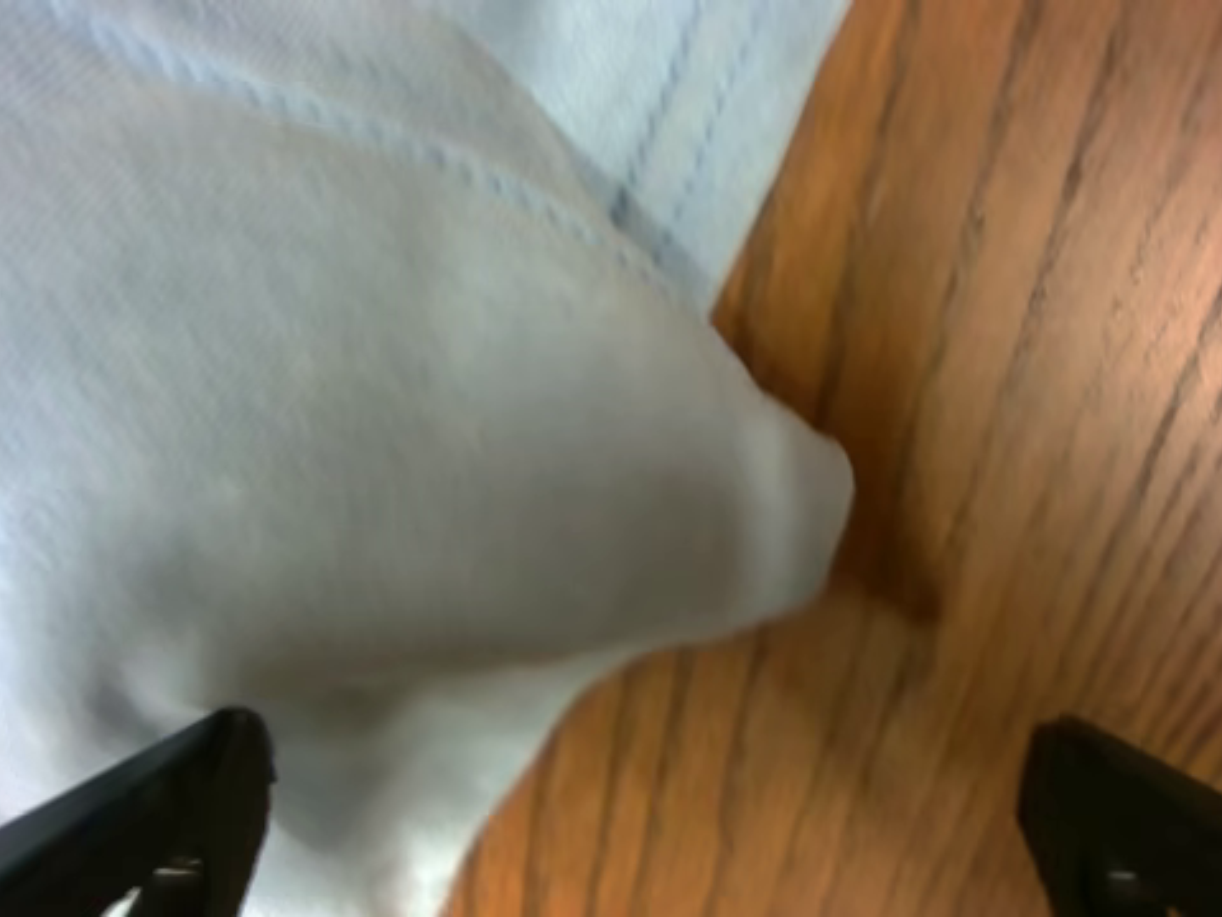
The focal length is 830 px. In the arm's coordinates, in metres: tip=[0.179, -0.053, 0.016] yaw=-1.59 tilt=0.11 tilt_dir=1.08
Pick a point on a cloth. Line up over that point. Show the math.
Cloth: pixel (322, 449)
Going straight down, the gripper lands at: (657, 658)
Offset right in the picture ≈ -0.041 m
Offset up in the picture ≈ 0.031 m
Picture right, in the arm's axes = (cos(yaw), sin(yaw)) = (cos(-1.59), sin(-1.59)) = (-0.019, -1.000)
Picture up, in the arm's axes = (-sin(yaw), cos(yaw)) = (1.000, -0.019)
Move = offset right × picture right + offset up × picture up = -0.041 × (-0.019, -1.000) + 0.031 × (1.000, -0.019) = (0.032, 0.040) m
New position = tip + move = (0.179, -0.053) + (0.032, 0.040) = (0.211, -0.013) m
Length of the move = √(0.032² + 0.040²) = 0.051 m
Lined up to begin with (within 0.02 m)? 0.051 ≥ 0.02, so no
